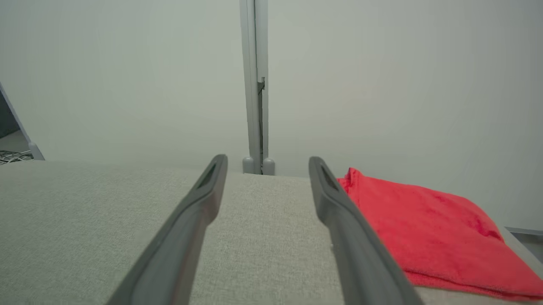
<question>Which is the far one, the spot at pixel <408, 71> or the spot at pixel <495, 176>?</question>
<answer>The spot at pixel <495, 176></answer>
<question>Which is the far one, the folded garment @ <424, 228> or the spot at pixel <462, 195>?</question>
<answer>The spot at pixel <462, 195></answer>
<question>Which is the far one, the spot at pixel <352, 113> or the spot at pixel <107, 186>?</question>
<answer>The spot at pixel <352, 113></answer>
<question>Which is the far one, the spot at pixel <395, 170> or the spot at pixel <471, 36>?</question>
<answer>The spot at pixel <395, 170></answer>
<question>If you stretched a string from the folded garment @ <424, 228> straight to the spot at pixel <462, 195>, how long would it be?</question>
<answer>56.3 centimetres</answer>
